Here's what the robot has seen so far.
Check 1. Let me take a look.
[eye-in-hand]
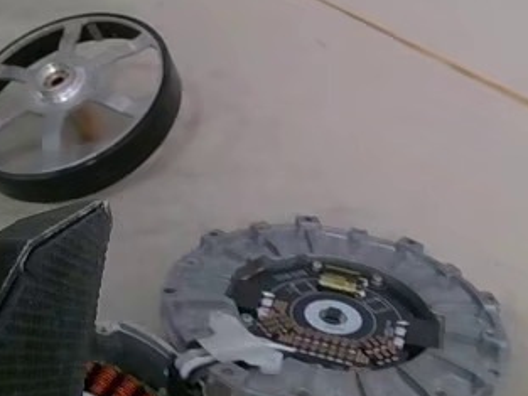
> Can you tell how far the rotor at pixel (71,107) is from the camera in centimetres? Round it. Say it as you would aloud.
twenty-five centimetres
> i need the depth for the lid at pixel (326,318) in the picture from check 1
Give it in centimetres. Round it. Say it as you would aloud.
seventeen centimetres
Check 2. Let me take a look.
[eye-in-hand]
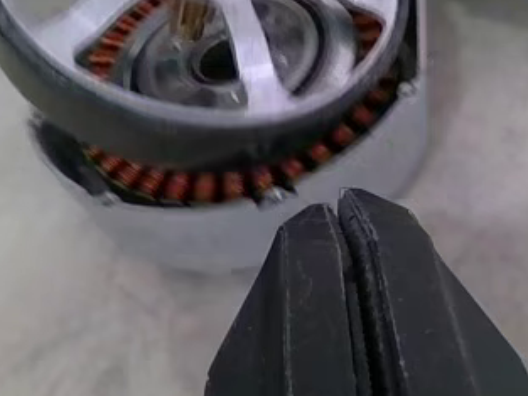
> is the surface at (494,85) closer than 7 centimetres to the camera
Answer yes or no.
no
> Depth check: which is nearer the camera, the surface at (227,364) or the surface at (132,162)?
the surface at (227,364)
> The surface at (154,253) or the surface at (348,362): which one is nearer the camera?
the surface at (348,362)
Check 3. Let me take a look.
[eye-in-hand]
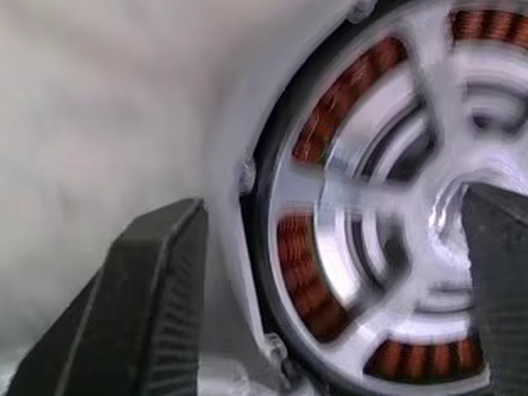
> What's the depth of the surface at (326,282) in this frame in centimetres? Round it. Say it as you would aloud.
thirteen centimetres
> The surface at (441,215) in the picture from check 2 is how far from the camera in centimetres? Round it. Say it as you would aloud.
fourteen centimetres
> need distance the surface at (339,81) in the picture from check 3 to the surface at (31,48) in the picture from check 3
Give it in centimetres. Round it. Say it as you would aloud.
six centimetres
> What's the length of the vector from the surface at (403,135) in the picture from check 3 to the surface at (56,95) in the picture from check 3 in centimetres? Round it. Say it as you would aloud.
seven centimetres
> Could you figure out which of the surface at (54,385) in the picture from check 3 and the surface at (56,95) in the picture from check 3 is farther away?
the surface at (56,95) in the picture from check 3
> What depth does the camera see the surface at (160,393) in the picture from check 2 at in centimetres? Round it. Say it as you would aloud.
thirteen centimetres
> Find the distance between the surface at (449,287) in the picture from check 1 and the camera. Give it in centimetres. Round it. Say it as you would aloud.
eighteen centimetres
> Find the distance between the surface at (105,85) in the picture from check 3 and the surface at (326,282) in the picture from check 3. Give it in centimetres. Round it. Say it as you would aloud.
six centimetres
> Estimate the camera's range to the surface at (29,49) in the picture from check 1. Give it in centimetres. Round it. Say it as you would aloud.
twenty-seven centimetres
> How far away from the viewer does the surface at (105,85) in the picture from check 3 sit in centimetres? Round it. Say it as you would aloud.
thirteen centimetres
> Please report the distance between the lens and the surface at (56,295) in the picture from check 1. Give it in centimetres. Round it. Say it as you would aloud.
eight centimetres
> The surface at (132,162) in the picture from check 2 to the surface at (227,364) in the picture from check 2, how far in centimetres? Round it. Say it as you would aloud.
seven centimetres
